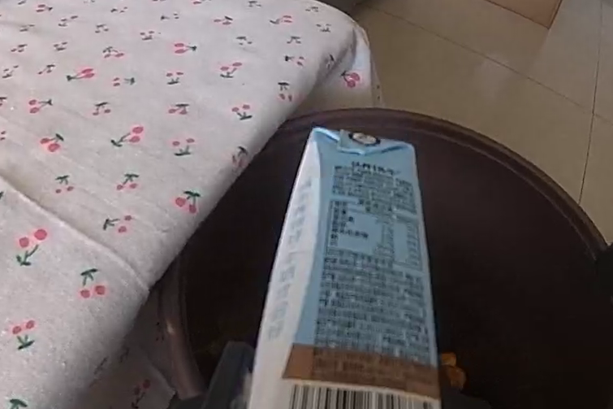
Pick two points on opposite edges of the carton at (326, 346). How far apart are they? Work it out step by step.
Actual size ~ 3.5 cm
Opposite edges: (259, 337), (436, 363)
Apparent size = sqrt((436 - 259)**2 + (363 - 337)**2) = 179 px
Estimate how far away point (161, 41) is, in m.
0.291
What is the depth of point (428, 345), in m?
0.096
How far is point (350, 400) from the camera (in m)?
0.083
